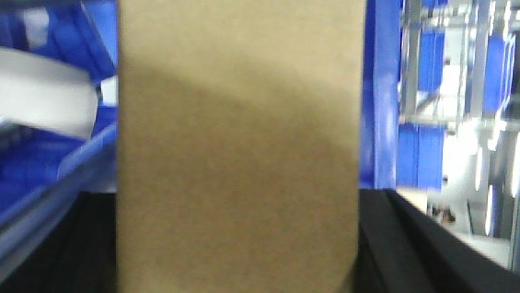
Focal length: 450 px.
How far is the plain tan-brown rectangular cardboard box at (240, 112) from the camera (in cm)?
9.2
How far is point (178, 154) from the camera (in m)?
0.09
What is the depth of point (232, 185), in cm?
9.2
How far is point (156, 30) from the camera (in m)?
0.09
